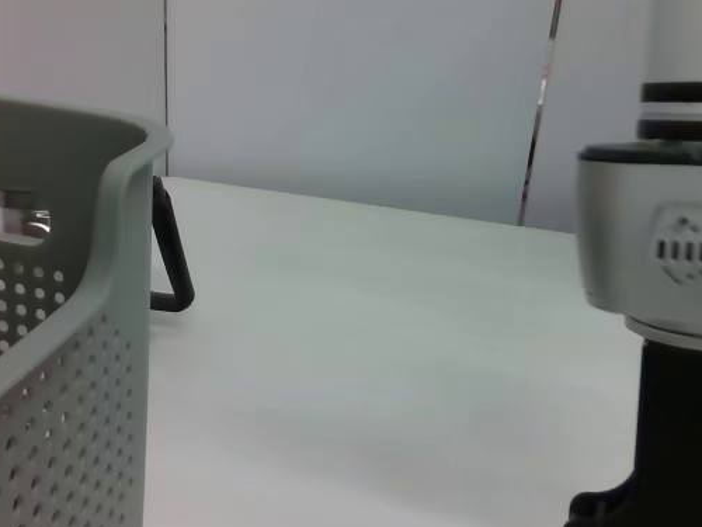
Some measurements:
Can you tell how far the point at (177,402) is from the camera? The point at (177,402) sits about 0.496 meters away.
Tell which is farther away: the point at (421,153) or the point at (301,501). The point at (421,153).
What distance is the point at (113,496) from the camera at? Depth: 0.323 meters.
